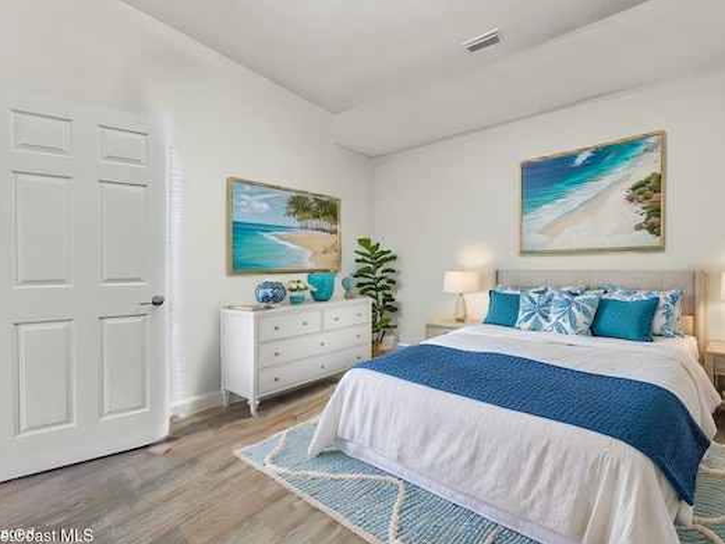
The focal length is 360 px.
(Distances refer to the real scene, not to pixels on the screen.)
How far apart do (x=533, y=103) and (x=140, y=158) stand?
3.32 metres

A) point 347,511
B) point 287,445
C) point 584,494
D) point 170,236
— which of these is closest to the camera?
point 584,494

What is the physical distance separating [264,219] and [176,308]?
1.14 metres

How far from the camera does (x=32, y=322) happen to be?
196 cm

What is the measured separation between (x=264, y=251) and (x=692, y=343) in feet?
11.4

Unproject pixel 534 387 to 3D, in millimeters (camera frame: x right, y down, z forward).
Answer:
(830, 553, 1779)

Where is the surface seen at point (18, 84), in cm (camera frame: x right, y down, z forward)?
(-204, -111, 204)

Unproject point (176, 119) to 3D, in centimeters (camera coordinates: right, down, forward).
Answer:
(-148, -121, 277)

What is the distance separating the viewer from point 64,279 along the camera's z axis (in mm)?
2044

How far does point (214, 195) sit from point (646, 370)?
321cm

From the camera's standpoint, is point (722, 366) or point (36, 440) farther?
point (722, 366)

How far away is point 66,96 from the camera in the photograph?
2.21 meters

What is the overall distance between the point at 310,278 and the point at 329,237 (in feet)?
2.59

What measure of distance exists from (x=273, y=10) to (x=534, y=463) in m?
3.07

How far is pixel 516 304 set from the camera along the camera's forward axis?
10.8 feet

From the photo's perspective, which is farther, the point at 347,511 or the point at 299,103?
the point at 299,103

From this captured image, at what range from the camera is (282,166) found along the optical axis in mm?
3625

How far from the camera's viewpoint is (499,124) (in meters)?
3.85

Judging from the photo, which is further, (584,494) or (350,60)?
(350,60)

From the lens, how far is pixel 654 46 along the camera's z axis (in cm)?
253

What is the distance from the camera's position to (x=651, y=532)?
4.06 feet

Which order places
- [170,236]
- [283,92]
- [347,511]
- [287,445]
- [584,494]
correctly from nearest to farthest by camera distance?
[584,494]
[347,511]
[287,445]
[170,236]
[283,92]

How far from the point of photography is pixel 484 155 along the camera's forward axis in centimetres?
397
